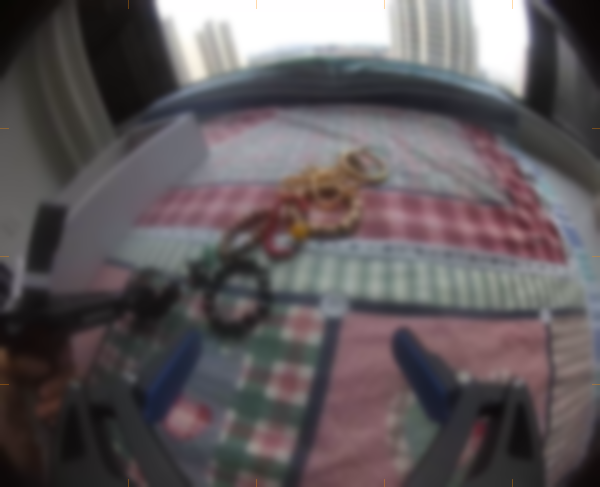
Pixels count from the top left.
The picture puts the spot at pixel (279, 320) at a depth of 18.2 centimeters.
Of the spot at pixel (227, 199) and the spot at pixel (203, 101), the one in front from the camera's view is the spot at pixel (227, 199).
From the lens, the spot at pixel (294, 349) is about 16.5 centimeters away.
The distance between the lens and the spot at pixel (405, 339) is 9.9 centimeters.
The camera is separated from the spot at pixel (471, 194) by 23.8 centimeters.
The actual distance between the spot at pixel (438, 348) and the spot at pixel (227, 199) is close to 29.1 centimeters.
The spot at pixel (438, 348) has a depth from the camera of 14.4 centimeters.
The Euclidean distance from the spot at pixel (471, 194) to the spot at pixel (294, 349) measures 29.6 centimeters.
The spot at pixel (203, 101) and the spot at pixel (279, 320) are 66.2 centimeters apart.
